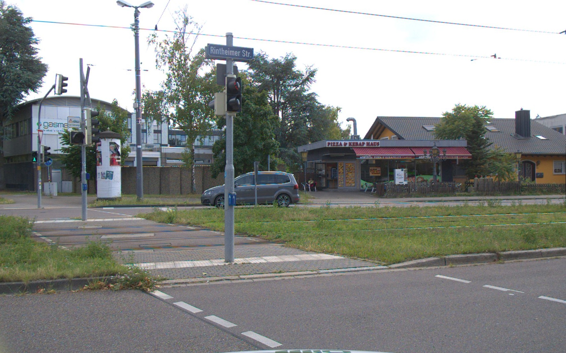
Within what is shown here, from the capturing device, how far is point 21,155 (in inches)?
1997

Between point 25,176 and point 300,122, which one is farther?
point 300,122

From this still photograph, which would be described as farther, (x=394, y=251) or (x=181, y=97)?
(x=181, y=97)

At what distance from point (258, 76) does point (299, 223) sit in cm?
5672

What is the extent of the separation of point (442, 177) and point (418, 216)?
987 inches

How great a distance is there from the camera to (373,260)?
7.94 metres

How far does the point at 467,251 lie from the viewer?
8169 mm

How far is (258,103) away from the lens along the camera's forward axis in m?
34.3

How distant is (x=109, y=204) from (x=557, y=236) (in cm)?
2171

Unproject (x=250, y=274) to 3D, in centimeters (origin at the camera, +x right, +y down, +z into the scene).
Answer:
(-55, 141, 700)

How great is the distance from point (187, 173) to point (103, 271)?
113 feet

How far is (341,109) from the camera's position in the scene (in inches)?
3081

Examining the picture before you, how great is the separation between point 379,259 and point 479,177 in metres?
33.0

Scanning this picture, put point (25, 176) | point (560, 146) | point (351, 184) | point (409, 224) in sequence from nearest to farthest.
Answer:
point (409, 224) → point (351, 184) → point (560, 146) → point (25, 176)

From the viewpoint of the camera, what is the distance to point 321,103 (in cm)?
6414

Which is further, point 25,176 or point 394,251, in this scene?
point 25,176

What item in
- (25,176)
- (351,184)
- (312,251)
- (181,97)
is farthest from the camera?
(25,176)

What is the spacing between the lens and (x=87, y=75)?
1594cm

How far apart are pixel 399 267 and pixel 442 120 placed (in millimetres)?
36617

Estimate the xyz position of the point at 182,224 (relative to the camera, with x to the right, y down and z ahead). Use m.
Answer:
(-3.31, 1.54, 14.99)

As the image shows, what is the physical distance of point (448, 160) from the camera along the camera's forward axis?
1566 inches

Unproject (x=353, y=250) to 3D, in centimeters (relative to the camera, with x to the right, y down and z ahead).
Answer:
(118, 133, 861)

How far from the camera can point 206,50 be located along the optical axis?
25.7 feet
